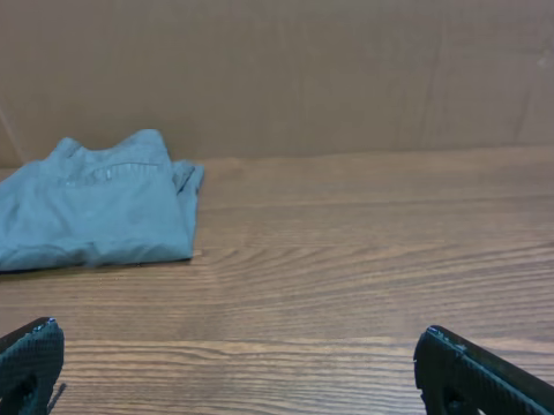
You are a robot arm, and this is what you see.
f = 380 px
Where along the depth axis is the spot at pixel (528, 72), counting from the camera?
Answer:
Estimated at 558 millimetres.
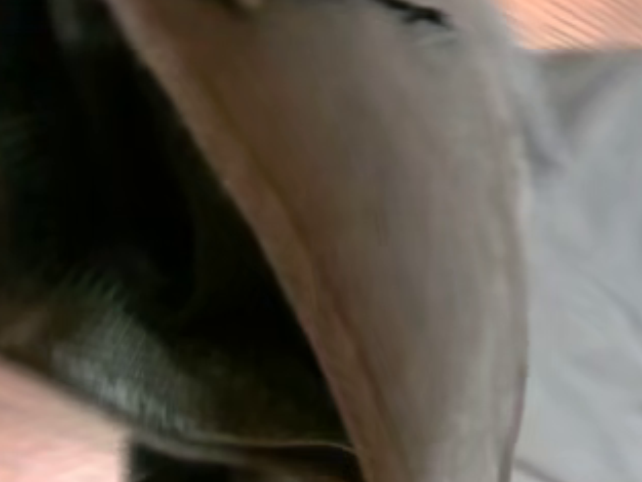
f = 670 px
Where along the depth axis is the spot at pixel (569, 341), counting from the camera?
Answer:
Estimated at 289 millimetres.
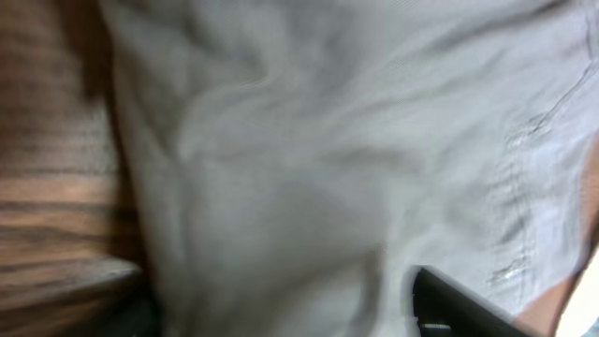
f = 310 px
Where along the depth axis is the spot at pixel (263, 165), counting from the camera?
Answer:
Estimated at 96 millimetres.
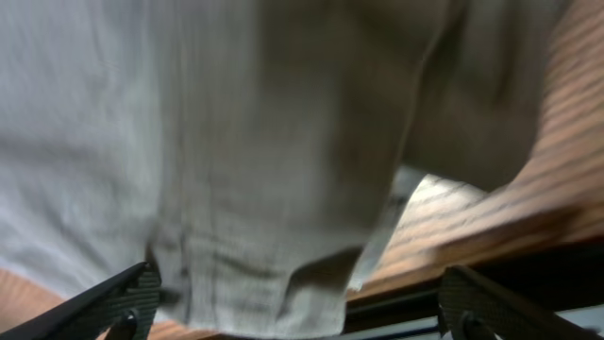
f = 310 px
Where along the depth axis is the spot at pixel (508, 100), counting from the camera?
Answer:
Estimated at 97 millimetres.
